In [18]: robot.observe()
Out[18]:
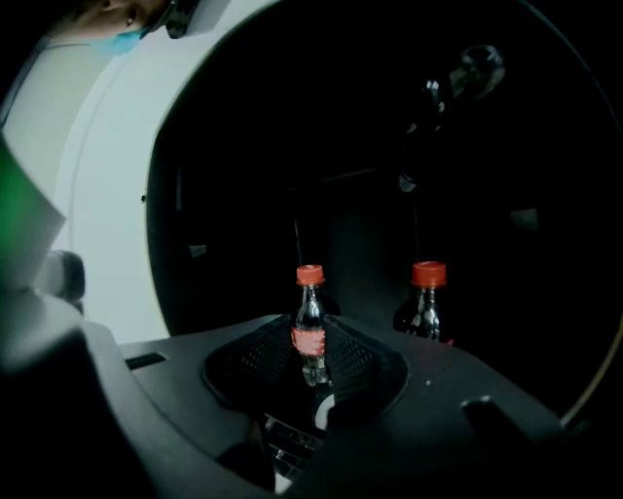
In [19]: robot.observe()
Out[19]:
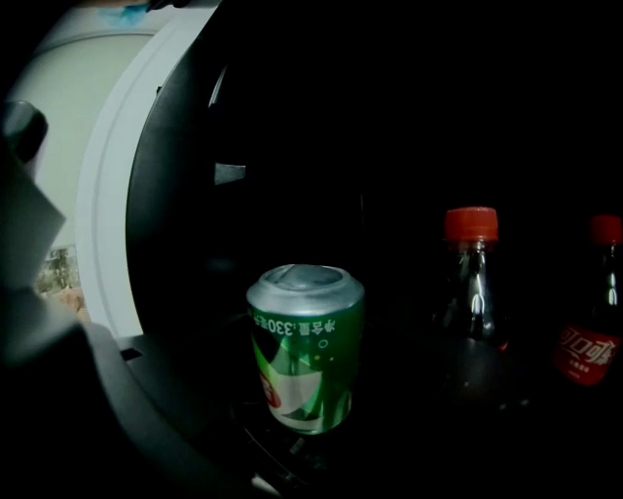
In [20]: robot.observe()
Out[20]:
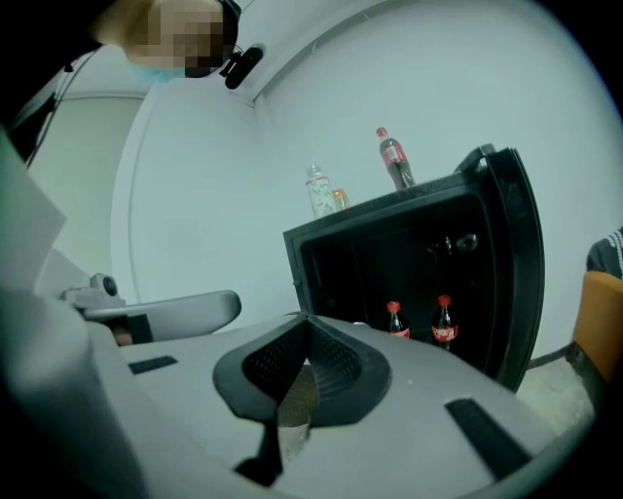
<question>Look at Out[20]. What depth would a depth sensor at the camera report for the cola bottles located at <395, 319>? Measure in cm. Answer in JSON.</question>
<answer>{"answer_cm": 29.0}</answer>
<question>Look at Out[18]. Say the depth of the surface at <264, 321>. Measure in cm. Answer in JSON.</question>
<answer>{"answer_cm": 8.7}</answer>
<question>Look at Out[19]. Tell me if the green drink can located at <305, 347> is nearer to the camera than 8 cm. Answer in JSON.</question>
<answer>{"answer": true}</answer>
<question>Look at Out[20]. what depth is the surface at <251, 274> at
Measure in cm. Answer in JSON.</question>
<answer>{"answer_cm": 85.3}</answer>
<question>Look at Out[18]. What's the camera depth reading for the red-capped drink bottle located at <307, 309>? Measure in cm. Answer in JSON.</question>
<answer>{"answer_cm": 15.0}</answer>
